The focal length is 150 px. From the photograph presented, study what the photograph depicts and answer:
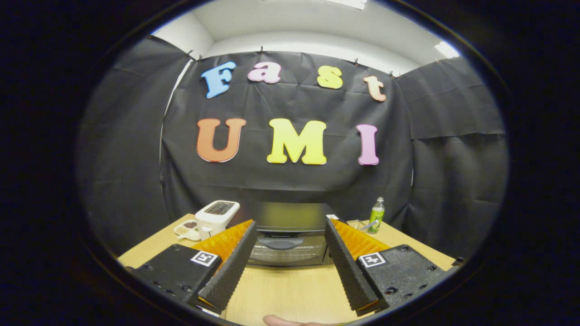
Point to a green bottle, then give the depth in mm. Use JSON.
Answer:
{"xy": [377, 214], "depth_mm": 528}

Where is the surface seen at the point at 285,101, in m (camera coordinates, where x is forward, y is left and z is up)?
(0.848, 0.051, 0.485)

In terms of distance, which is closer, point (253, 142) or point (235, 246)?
point (235, 246)

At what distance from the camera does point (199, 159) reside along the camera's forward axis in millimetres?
720

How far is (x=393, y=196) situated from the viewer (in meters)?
0.834

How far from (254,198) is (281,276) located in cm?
51.5

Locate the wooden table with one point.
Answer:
(290, 290)

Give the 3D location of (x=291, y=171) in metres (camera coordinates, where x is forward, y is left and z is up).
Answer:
(0.804, 0.012, -0.019)

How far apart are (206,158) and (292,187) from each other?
0.517 meters

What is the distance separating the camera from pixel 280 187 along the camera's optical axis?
2.577ft

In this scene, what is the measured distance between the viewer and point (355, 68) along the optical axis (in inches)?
37.21

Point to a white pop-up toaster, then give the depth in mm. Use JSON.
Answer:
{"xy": [216, 217], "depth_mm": 388}

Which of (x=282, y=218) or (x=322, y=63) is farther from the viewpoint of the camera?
(x=322, y=63)

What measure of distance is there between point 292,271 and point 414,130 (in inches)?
48.97

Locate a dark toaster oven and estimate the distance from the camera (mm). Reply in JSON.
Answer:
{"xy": [290, 235], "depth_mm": 308}

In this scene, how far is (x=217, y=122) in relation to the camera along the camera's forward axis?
76.1 cm

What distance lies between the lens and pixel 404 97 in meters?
0.880

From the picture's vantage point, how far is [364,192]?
831 millimetres

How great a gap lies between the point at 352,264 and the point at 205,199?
843 millimetres

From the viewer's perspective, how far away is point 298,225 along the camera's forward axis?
0.342m

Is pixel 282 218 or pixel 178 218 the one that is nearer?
pixel 282 218
